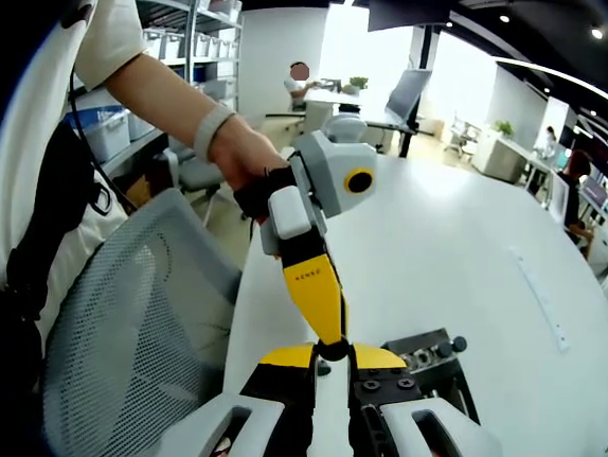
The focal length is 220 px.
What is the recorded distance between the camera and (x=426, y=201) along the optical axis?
49.4 cm

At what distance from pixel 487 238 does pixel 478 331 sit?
0.276 meters

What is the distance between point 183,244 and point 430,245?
1.331 feet

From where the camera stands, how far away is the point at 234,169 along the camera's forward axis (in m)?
0.213

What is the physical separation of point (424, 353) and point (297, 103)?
3390mm

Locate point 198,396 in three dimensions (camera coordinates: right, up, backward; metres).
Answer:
(-0.131, -0.192, -0.188)

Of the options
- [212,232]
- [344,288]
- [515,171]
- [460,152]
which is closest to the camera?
[344,288]

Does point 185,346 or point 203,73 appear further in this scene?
point 203,73

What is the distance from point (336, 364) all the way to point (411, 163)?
2.214 feet

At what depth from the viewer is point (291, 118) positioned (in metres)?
3.907

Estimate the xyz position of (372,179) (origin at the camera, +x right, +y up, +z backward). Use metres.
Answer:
(0.061, 0.044, -0.193)

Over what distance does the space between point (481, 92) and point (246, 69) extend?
4787 mm

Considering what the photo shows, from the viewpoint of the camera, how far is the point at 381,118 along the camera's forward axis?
2.468 ft

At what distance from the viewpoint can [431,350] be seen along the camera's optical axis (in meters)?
0.183

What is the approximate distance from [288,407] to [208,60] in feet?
8.383

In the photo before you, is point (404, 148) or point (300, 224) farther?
point (404, 148)

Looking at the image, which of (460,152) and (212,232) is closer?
(212,232)

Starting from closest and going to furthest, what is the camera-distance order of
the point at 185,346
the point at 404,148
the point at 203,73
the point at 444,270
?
the point at 185,346
the point at 444,270
the point at 404,148
the point at 203,73

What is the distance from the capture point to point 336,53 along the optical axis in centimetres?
321.2

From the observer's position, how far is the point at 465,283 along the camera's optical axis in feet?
0.996

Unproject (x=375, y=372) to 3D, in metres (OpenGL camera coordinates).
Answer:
(0.027, -0.057, -0.072)

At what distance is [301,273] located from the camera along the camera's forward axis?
4.86 inches

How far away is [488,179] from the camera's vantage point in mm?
690
